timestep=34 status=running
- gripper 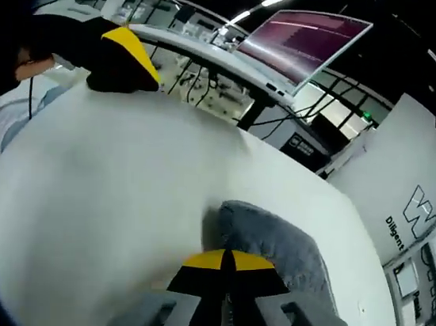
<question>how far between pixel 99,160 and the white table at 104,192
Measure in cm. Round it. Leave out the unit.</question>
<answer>4</answer>
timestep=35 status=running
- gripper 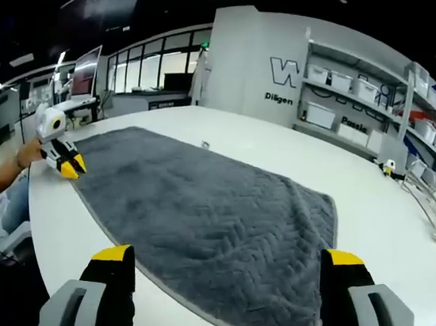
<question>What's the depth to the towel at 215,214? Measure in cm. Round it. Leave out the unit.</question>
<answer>24</answer>
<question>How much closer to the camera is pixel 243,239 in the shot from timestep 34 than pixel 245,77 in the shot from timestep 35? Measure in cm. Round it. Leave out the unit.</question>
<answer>243</answer>
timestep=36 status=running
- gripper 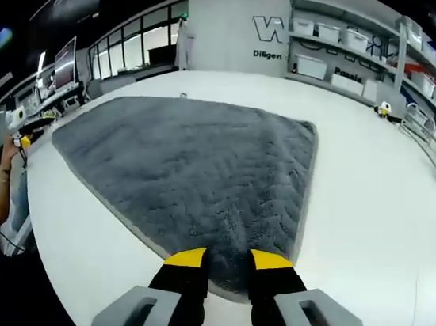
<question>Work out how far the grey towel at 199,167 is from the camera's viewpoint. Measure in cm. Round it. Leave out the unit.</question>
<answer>19</answer>
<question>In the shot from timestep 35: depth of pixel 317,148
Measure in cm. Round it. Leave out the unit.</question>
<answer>69</answer>
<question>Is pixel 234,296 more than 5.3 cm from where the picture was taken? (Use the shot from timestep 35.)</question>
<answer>Yes</answer>
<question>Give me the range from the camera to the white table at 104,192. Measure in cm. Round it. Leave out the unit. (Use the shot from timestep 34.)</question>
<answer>12</answer>
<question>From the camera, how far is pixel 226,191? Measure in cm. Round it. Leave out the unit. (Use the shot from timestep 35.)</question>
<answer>30</answer>
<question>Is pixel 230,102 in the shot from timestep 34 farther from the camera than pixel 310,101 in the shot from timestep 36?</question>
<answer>Yes</answer>
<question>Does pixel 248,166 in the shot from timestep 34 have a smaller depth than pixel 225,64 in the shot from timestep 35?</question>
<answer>Yes</answer>
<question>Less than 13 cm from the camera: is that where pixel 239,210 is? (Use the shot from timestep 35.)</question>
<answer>No</answer>
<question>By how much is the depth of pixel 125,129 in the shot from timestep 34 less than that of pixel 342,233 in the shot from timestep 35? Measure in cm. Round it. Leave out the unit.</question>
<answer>3</answer>
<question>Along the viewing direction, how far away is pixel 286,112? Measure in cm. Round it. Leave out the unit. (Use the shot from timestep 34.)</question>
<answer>204</answer>
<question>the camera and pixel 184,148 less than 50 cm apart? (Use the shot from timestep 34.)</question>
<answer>Yes</answer>
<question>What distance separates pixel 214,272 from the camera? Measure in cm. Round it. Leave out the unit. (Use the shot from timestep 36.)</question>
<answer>10</answer>
